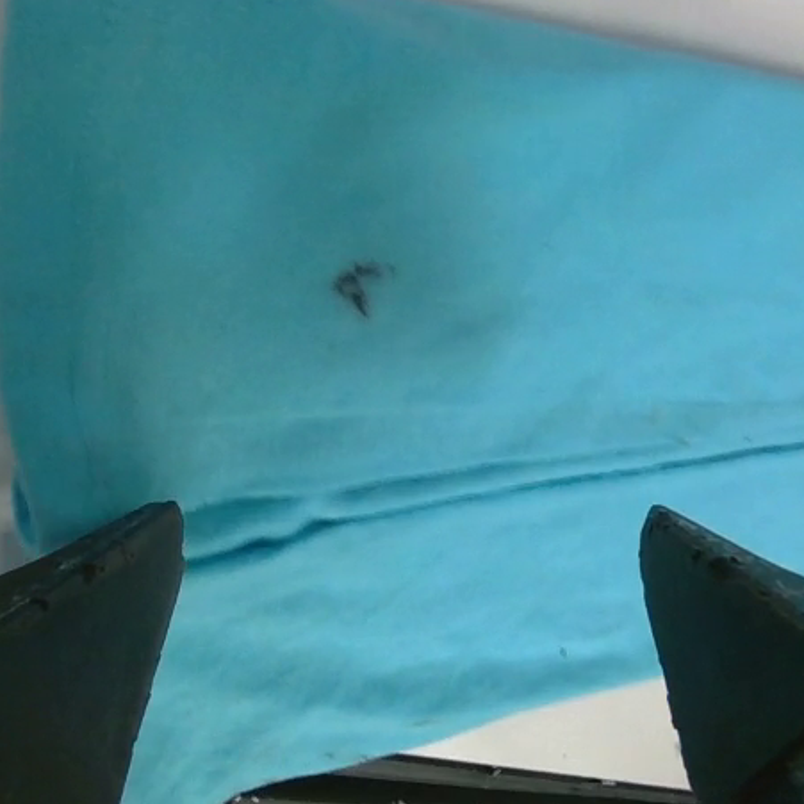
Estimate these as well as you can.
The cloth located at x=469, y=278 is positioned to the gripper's right.
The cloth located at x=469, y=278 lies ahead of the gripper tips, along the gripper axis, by 4.8 centimetres.
